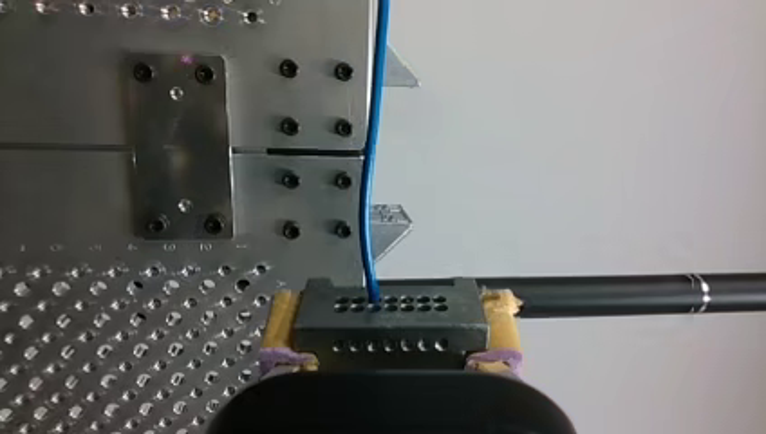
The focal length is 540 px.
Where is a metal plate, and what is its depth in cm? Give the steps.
Position in the image: (176, 96)
Endpoints: (173, 57), (185, 238)
Span in the image = √((185 - 173)² + (238 - 57)²) = 181 px
Actual span ≈ 9.7 cm
Distance = focal length × actual span / span in the image = 540 × 9.7 / 181 = 28.9 cm
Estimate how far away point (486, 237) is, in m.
0.379
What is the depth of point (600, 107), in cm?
35.8
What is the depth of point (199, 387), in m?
0.343
